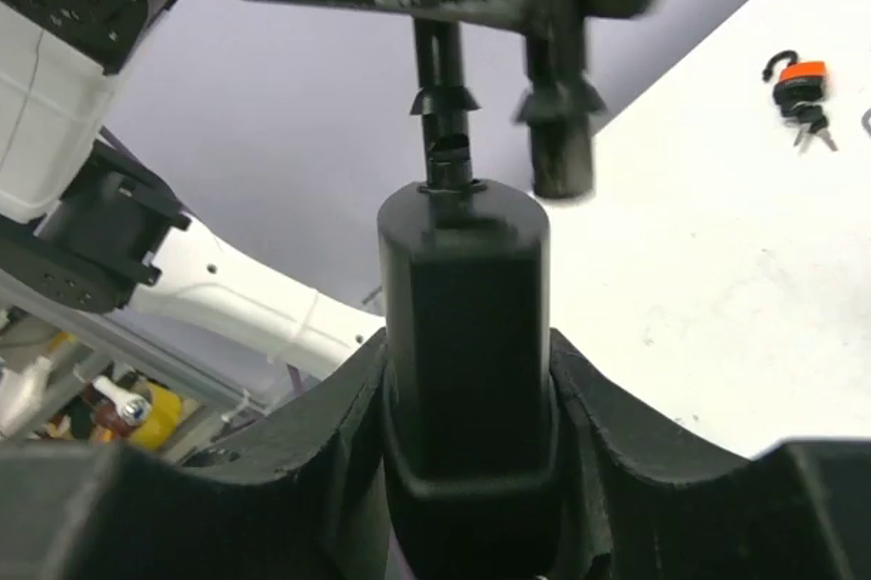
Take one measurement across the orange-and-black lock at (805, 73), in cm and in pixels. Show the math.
Actual span ~ 5.5 cm
Opposite edges: (773, 91), (824, 63)
Span in pixels = sqrt((824 - 773)**2 + (91 - 63)**2) = 58 px
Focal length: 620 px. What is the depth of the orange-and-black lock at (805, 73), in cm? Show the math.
Depth = focal length * actual span / span in pixels = 620 * 5.5 / 58 = 58.8 cm
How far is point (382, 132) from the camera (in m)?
0.710
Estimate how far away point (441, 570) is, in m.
0.109
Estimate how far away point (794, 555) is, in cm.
3.4
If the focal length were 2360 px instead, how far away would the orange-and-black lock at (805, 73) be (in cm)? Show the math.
Depth = focal length * actual span / span in pixels = 2360 * 5.5 / 58 = 223.8 cm
